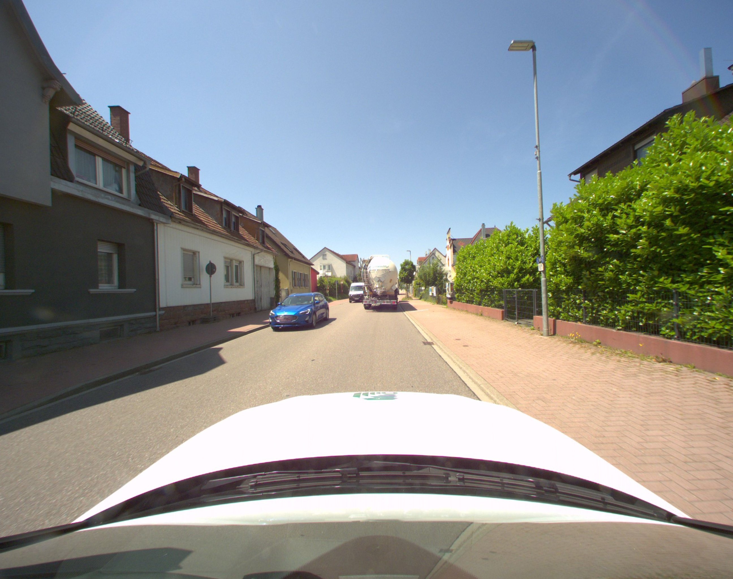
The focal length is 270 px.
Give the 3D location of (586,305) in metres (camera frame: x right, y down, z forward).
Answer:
(5.09, 0.41, 6.50)

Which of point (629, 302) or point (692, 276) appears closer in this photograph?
point (692, 276)

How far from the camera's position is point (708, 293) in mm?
4307

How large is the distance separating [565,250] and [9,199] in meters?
13.0

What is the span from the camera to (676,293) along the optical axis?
466 cm

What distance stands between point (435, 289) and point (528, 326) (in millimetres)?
16416

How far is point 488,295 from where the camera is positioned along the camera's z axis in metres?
13.0

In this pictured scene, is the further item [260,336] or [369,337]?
[260,336]

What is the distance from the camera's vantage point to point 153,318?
1041cm

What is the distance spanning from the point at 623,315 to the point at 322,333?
8.24 meters

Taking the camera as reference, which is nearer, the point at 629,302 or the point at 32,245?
the point at 629,302

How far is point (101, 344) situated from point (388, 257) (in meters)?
14.5

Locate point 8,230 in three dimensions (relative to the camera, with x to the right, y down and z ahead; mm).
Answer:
(-8570, -1334, 6463)

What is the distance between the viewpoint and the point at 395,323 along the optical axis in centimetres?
1240

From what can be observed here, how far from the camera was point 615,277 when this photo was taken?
18.7ft

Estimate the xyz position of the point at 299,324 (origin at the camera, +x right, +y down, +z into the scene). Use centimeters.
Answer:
(-290, 145, 1110)

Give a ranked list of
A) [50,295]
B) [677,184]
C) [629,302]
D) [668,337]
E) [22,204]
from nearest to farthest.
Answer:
[677,184]
[668,337]
[629,302]
[22,204]
[50,295]

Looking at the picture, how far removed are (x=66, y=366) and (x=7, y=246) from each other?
337 centimetres

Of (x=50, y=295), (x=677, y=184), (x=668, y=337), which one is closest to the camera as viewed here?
(x=677, y=184)

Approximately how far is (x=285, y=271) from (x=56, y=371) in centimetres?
2146

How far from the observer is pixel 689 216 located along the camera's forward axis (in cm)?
442

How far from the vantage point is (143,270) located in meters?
9.92

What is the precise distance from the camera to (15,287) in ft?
21.4
